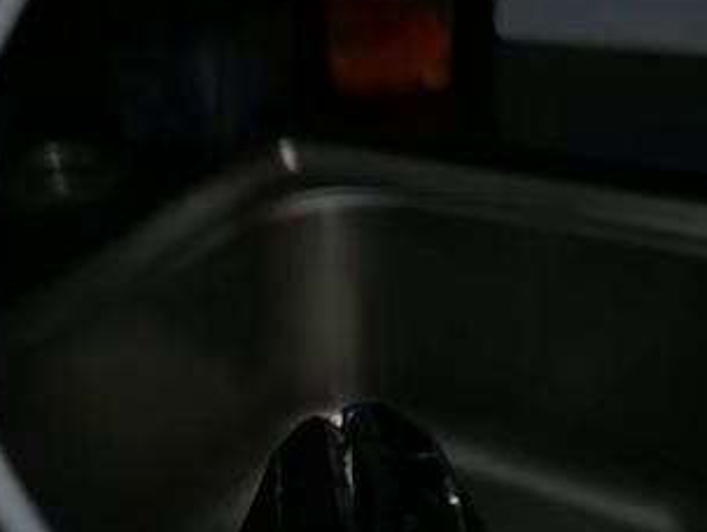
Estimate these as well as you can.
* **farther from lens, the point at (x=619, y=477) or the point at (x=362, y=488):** The point at (x=619, y=477)
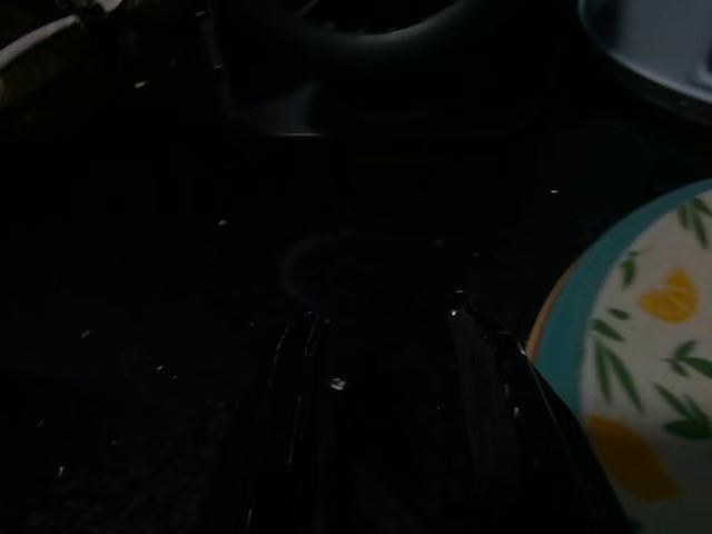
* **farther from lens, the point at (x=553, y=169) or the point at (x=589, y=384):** The point at (x=553, y=169)
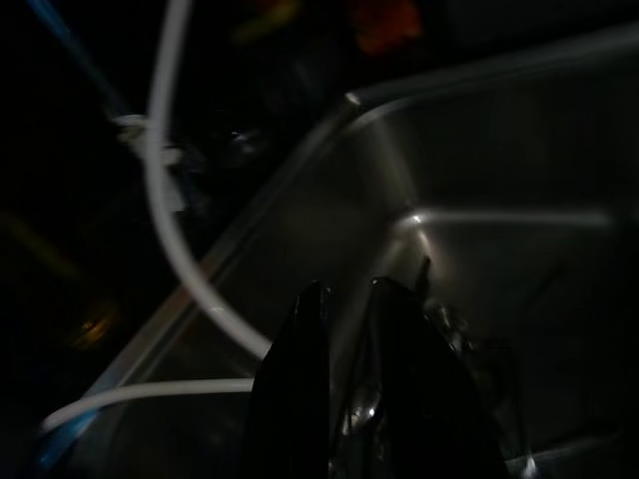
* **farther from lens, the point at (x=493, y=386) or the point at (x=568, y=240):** The point at (x=568, y=240)
